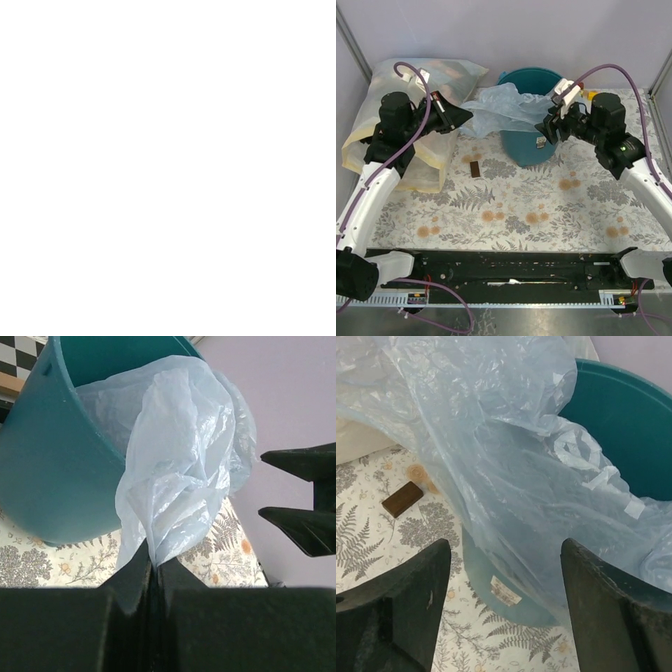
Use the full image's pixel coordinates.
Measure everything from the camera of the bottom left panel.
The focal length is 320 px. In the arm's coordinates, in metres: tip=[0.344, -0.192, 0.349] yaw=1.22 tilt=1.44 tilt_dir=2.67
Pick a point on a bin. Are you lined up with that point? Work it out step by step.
Bin: pixel (46, 459)
Spot straight below the gripper: (156, 538)
Error right in the image ≈ -0.011 m
Error up in the image ≈ 0.123 m
Image right, in the arm's axes = (cos(yaw), sin(yaw)) = (cos(1.22), sin(1.22)) = (0.344, 0.939)
Image up, in the arm's axes = (-sin(yaw), cos(yaw)) = (-0.939, 0.344)
Move = error right × image right + error up × image up = -0.011 × (0.344, 0.939) + 0.123 × (-0.939, 0.344) = (-0.119, 0.032) m
Goal = tip + move = (0.344, -0.192) + (-0.119, 0.032) = (0.225, -0.160) m
Distance to move = √((-0.119)² + 0.032²) = 0.123 m
Lined up (within 0.02 m)? 0.123 ≥ 0.02, so no
